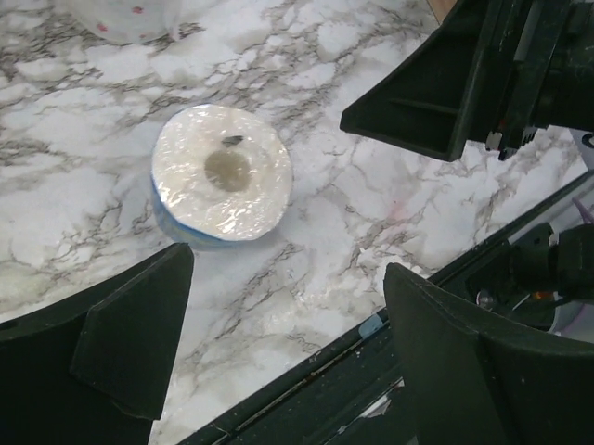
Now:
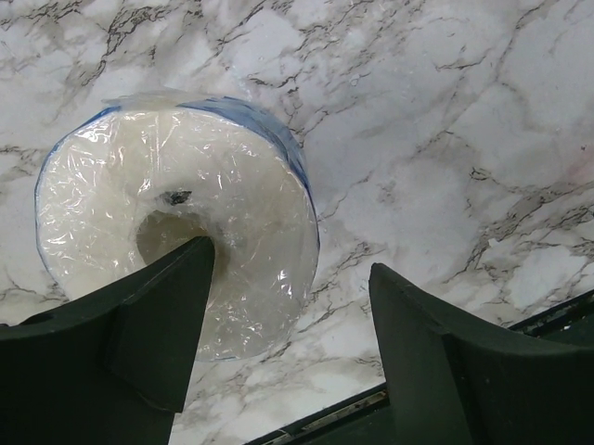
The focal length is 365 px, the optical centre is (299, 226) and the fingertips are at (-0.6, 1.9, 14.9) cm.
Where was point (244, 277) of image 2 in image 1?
[259, 189]
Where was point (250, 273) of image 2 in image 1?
[262, 188]
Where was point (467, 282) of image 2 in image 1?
[352, 275]
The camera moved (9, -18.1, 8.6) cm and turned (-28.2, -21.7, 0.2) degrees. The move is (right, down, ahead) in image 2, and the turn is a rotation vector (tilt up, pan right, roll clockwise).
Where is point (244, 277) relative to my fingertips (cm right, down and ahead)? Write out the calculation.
In image 1: (259, 189)
Lens distortion: small
Without the rotation = (259, 189) rotated by (28.2, 21.7, -0.2) degrees = (409, -28)
Shift in y = -28 - 277 = -305 px
Pixels from centre = -28 - 226 = -254 px
Depth = (focal length × move down - pixels from centre × move ahead) / shift = (365 × (-18.1) - (-254) × 8.6) / (-305) = (-6606.5 - (-2184.4)) / (-305) = -4422.1 / (-305) = 14.5 cm
Right of the camera = (x - centre x) × depth / focal length = (244 - 299) × 14.5 / 365 = -2.2 cm
Down from the camera = (y - centre y) × depth / focal length = (277 - 226) × 14.5 / 365 = 2.0 cm
From the fingertips = (right, down, depth) - fingertips = (-2.2, 2.0, 14.5) - (-0.6, 1.9, 14.9) = (-1.6, 0.1, -0.4) cm
Between the fingers? yes
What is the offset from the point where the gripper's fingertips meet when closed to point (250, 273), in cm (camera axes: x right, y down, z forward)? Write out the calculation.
In image 1: (262, 188)
Lens distortion: small
Without the rotation = (262, 188) rotated by (28.2, 21.7, -0.2) degrees = (413, -30)
Shift in y = -30 - 273 = -303 px
Pixels from centre = -30 - 226 = -256 px
Depth = (focal length × move down - pixels from centre × move ahead) / shift = (365 × (-18.1) - (-256) × 8.6) / (-303) = (-6606.5 - (-2201.6)) / (-303) = -4404.9 / (-303) = 14.5 cm
Right of the camera = (x - centre x) × depth / focal length = (250 - 299) × 14.5 / 365 = -1.9 cm
Down from the camera = (y - centre y) × depth / focal length = (273 - 226) × 14.5 / 365 = 1.9 cm
From the fingertips = (right, down, depth) - fingertips = (-1.9, 1.9, 14.5) - (-0.6, 1.9, 14.9) = (-1.3, 0.0, -0.4) cm
Between the fingers? yes
